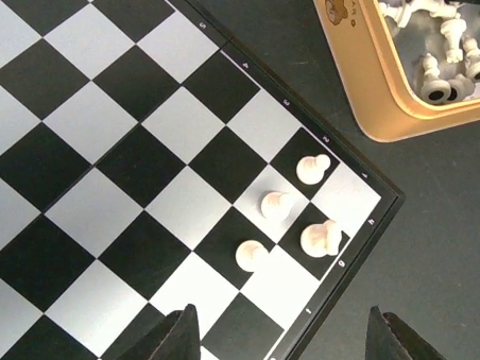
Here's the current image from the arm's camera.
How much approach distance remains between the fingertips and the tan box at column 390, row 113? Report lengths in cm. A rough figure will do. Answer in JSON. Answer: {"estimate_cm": 17}
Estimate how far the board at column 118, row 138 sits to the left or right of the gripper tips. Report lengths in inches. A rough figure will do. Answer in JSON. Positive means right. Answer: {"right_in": -3}
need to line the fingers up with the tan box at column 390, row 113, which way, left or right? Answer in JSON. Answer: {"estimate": "right"}
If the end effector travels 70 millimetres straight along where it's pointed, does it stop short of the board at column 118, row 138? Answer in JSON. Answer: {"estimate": true}
